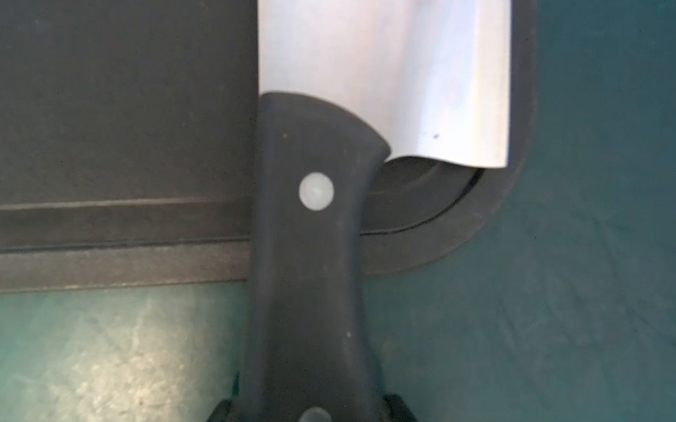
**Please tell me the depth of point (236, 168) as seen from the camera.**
0.095 meters.

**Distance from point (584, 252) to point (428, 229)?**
0.048 meters.

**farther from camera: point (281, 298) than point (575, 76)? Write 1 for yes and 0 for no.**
0

